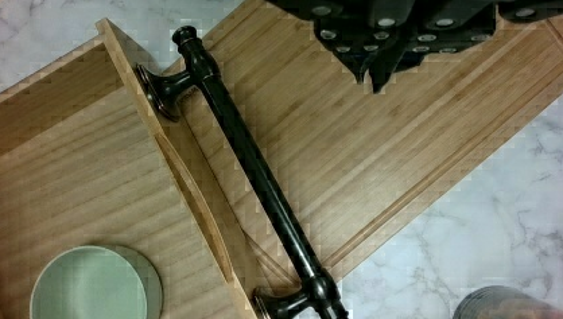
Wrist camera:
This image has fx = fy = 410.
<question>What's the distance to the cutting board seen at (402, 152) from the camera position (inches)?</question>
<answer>16.9 inches.</answer>
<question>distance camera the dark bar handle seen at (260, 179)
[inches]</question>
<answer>14.5 inches.</answer>
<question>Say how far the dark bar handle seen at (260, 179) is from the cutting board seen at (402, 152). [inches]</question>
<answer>6.2 inches.</answer>
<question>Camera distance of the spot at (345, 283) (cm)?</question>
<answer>43.5 centimeters.</answer>
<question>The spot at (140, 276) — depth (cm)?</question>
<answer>37.8 centimeters.</answer>
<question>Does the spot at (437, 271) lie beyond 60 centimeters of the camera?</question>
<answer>No.</answer>
